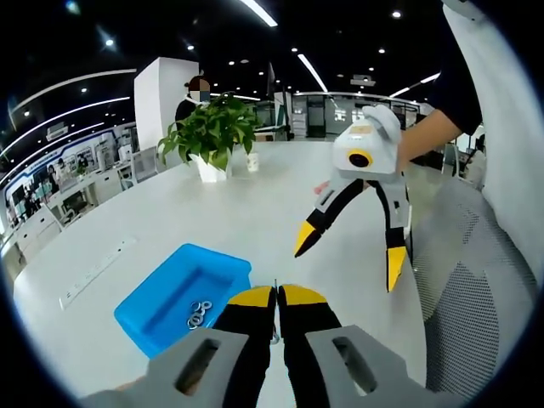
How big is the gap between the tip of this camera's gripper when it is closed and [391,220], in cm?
14.2

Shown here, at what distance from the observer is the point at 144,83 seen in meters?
2.100

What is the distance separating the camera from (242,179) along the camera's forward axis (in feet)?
2.226

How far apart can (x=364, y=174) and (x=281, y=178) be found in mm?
485

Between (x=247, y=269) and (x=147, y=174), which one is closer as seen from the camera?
(x=247, y=269)

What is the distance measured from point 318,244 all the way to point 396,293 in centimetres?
16.6

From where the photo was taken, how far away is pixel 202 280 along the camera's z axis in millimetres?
248

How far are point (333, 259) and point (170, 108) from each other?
3.420 m

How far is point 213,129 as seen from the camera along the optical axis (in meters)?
0.503

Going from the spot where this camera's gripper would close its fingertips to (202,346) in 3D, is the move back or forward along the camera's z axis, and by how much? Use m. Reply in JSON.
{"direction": "back", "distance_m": 0.070}

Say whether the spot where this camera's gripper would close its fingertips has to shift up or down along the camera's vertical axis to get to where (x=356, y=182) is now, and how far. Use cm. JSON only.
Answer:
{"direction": "up", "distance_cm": 8.8}

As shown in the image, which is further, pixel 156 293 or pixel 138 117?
pixel 138 117

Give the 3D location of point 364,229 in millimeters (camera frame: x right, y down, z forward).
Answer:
(186, 50, 342)

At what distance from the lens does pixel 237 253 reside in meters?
0.306

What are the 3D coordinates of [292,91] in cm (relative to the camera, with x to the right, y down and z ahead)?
(55.4, -365.5, 494.4)

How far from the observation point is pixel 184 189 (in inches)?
25.13

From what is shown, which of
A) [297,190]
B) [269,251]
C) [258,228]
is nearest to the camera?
[269,251]

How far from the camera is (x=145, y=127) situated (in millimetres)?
2503

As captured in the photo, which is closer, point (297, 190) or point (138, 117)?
point (297, 190)

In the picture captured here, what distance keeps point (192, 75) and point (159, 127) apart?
134.7 centimetres

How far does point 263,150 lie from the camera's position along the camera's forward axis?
1.306 m

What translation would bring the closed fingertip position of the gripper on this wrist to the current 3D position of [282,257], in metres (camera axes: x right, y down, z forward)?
(0.008, 0.029, 0.177)

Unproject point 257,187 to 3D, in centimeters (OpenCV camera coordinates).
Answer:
(-6.1, -5.9, 59.6)

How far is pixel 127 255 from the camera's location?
0.288 meters

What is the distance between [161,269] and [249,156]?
0.618m

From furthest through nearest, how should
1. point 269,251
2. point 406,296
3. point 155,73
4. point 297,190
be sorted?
point 155,73, point 297,190, point 269,251, point 406,296

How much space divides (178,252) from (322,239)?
0.823ft
